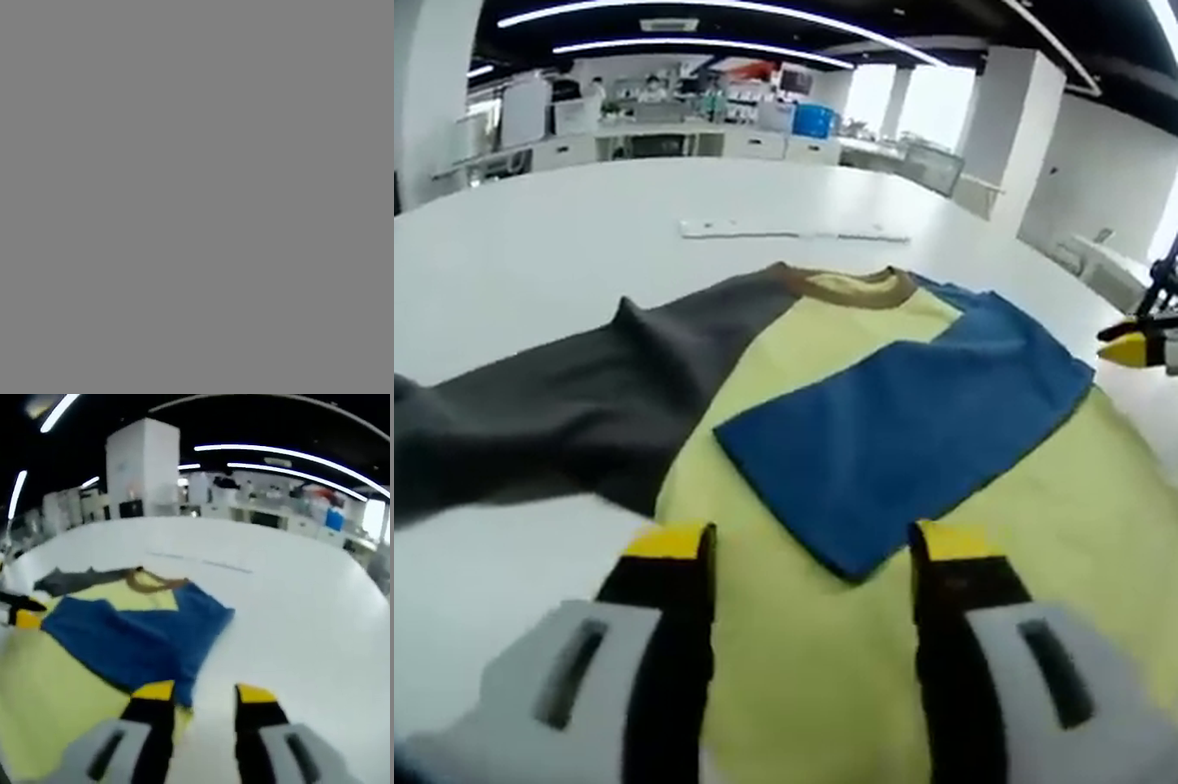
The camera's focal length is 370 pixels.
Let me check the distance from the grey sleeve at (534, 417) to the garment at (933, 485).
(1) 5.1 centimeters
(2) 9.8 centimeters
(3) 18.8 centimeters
3
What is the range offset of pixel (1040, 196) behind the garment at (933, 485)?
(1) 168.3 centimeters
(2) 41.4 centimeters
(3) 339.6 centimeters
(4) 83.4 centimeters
3
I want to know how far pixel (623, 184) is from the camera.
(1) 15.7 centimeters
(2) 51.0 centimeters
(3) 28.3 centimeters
2
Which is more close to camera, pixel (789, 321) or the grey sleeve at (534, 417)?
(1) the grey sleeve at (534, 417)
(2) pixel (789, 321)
1
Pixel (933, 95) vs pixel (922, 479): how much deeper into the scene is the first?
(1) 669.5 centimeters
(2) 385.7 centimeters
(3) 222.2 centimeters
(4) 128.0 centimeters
2
